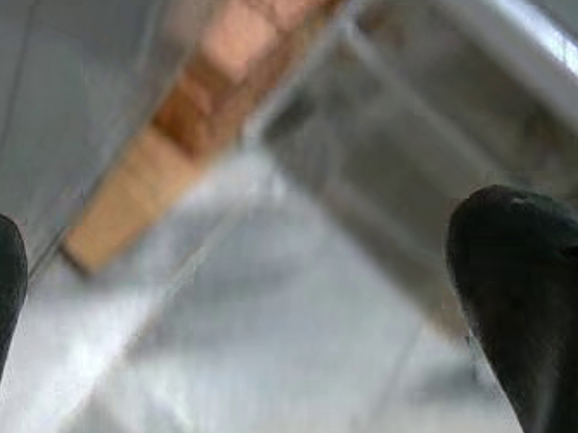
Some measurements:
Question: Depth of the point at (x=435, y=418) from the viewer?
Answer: 82.8 cm

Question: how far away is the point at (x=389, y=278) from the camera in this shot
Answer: 87.2 cm

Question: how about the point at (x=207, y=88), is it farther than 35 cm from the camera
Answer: Yes

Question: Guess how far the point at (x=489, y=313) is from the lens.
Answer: 9.5 cm

